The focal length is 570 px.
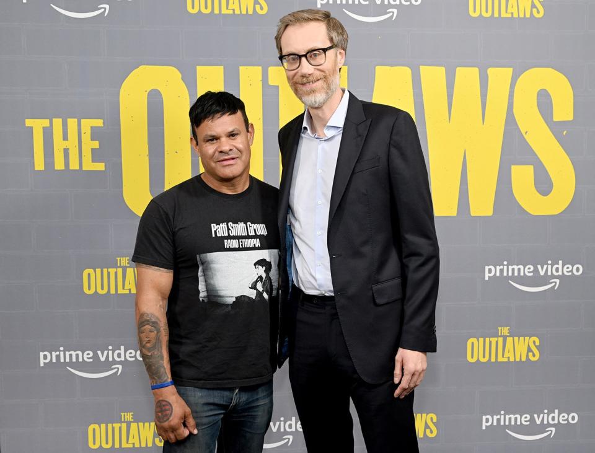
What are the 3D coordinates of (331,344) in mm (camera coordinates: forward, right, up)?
(1647, 98, -343)

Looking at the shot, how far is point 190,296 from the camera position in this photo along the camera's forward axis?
1.66 meters

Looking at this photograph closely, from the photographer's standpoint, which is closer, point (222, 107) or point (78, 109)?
point (222, 107)

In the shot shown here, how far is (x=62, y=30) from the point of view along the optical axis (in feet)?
8.20

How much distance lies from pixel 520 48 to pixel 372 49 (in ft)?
2.26

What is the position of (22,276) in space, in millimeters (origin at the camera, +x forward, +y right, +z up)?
(2562, -1244, -227)

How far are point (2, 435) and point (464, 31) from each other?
9.27ft

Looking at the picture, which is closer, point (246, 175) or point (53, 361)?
point (246, 175)

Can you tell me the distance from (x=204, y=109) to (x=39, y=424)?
5.95ft

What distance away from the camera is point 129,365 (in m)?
2.62

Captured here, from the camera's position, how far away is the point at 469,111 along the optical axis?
2613mm

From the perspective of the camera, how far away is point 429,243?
155 centimetres

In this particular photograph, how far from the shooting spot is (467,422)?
2746 millimetres

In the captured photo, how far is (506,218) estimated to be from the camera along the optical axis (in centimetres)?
267

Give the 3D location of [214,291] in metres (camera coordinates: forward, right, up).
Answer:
(1.65, -0.24, -0.19)

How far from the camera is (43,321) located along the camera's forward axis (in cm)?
259

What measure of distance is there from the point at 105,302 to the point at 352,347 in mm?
1433

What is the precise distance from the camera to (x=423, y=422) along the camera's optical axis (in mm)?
2740

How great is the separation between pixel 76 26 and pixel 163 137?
2.01 ft

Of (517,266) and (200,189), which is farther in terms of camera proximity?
(517,266)

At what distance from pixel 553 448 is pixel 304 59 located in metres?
2.31
